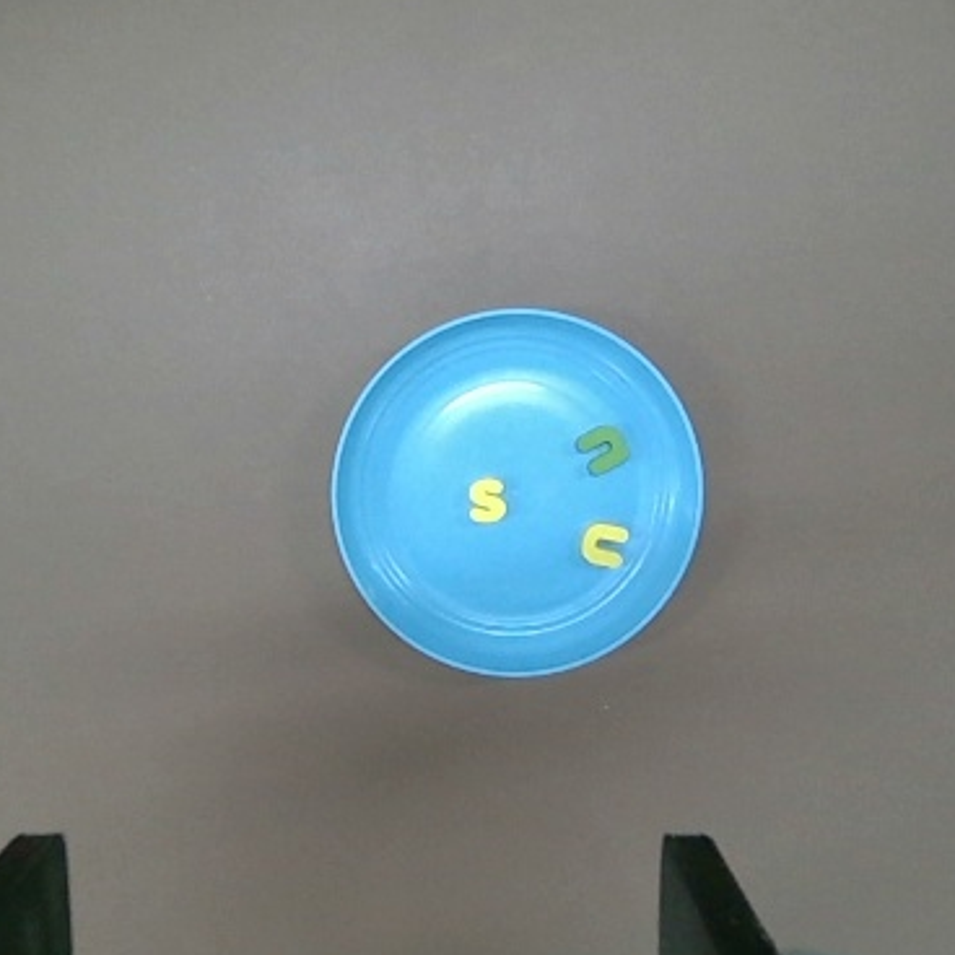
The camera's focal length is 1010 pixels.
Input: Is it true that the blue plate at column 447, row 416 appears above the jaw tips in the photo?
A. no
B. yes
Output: B
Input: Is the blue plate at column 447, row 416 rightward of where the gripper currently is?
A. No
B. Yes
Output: B
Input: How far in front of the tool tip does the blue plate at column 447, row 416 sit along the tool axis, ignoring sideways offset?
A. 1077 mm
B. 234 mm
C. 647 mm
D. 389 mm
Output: D
